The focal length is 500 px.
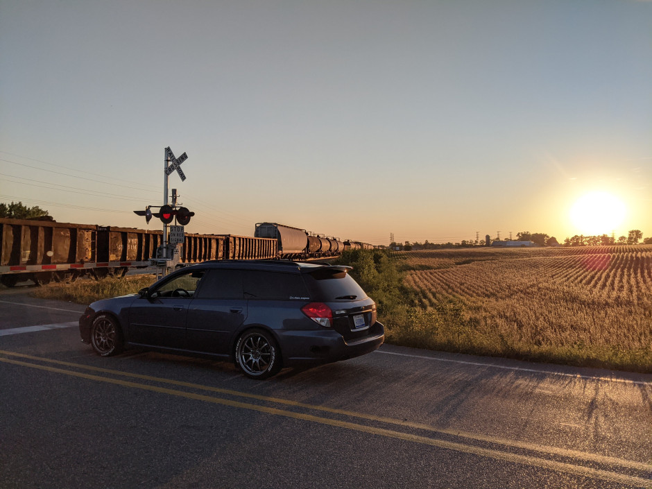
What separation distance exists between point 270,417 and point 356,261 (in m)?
27.6

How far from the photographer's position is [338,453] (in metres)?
4.18

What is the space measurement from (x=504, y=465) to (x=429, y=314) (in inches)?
390

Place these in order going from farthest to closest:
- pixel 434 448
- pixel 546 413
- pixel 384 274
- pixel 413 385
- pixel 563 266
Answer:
pixel 563 266 > pixel 384 274 > pixel 413 385 > pixel 546 413 > pixel 434 448

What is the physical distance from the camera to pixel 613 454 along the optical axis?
4.24m

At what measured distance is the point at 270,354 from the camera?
21.8 feet

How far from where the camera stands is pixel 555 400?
5.89m

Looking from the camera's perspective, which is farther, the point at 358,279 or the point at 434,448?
the point at 358,279

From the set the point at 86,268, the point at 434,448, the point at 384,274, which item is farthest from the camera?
the point at 384,274

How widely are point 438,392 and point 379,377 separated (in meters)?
0.99

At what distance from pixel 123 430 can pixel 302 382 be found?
250 cm

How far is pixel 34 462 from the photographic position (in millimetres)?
3922

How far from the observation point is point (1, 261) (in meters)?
17.7

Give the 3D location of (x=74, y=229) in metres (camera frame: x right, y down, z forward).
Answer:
(-10.56, -0.64, 20.95)

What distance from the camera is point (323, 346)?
6367 mm

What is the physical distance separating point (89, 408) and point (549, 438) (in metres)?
4.64

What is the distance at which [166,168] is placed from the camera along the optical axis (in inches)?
694

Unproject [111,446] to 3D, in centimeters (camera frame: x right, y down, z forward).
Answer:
(-184, 173, 428)

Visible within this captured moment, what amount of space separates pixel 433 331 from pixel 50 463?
7.66 metres

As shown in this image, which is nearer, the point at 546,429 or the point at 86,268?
the point at 546,429

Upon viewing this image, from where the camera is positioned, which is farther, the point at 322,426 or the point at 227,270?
the point at 227,270

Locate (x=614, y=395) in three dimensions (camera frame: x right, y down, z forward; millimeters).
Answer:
(3570, 1865, 6180)

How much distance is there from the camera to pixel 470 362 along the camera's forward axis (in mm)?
8109
